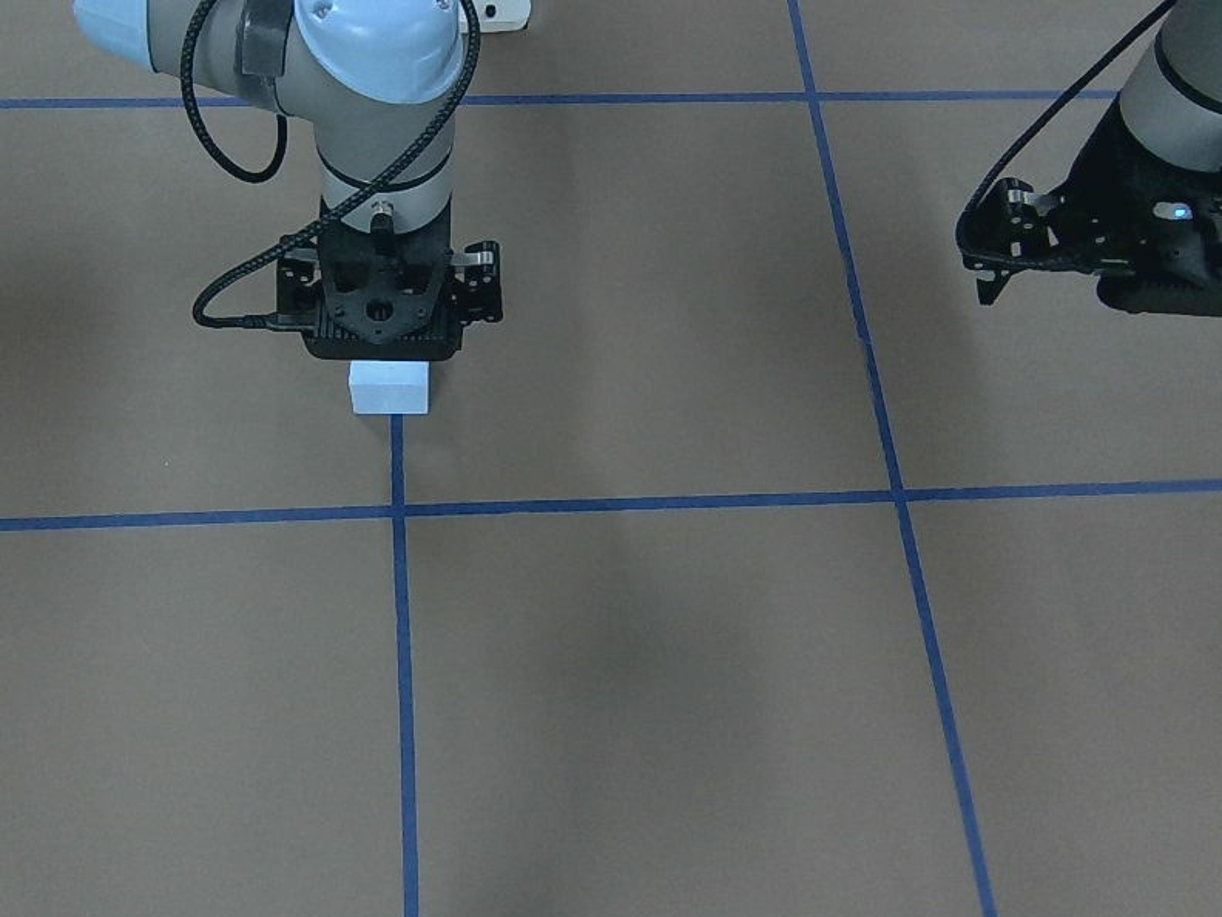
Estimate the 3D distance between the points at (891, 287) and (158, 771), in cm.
71.5
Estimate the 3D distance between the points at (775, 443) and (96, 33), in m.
0.601
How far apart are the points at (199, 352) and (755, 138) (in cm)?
54.7
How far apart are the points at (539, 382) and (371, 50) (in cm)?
45.0
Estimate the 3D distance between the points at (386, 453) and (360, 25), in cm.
43.9
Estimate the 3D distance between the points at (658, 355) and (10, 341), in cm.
53.8
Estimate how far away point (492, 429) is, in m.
0.867
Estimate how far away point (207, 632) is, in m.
0.788
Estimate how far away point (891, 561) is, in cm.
84.0
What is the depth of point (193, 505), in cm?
82.8
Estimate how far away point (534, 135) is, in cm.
99.2
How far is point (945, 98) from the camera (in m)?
1.030
